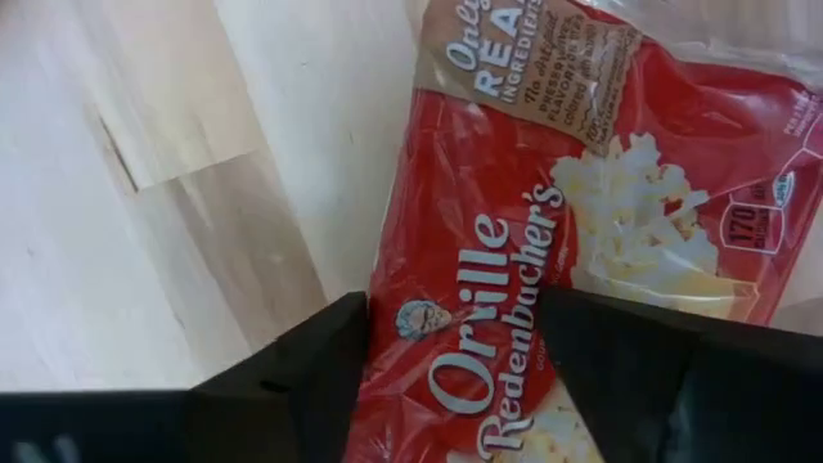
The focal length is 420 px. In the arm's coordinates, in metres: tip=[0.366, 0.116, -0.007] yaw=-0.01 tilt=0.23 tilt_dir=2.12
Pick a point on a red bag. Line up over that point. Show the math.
Red bag: at (540, 257)
Going straight down, the gripper lands at: (453, 307)
Gap right in the picture ≈ 0.021 m
Gap up in the picture ≈ 0.015 m
Picture right, in the arm's axes = (cos(yaw), sin(yaw)) = (cos(-0.01), sin(-0.01)) = (1.000, -0.010)
Picture up, in the arm's axes = (-sin(yaw), cos(yaw)) = (0.010, 1.000)
Move = gap right × picture right + gap up × picture up = 0.021 × (1.000, -0.010) + 0.015 × (0.010, 1.000) = (0.021, 0.015) m
Goal = tip + move = (0.366, 0.116) + (0.021, 0.015) = (0.387, 0.131) m
Length of the move = √(0.021² + 0.015²) = 0.026 m
Lined up before moving (within 0.02 m)? 0.026 ≥ 0.02, so no
